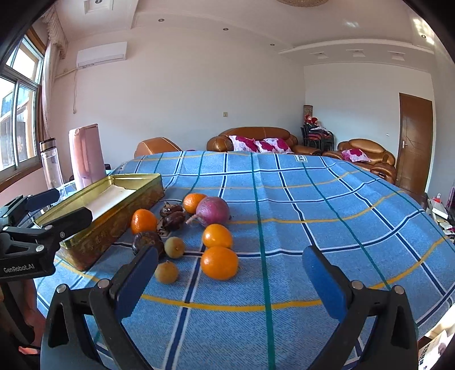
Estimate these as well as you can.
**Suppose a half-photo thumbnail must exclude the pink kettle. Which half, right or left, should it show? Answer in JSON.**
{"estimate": "right"}

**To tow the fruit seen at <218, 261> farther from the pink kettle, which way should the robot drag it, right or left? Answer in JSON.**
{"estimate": "right"}

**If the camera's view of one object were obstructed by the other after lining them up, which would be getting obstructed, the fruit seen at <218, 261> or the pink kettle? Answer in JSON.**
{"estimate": "the pink kettle"}

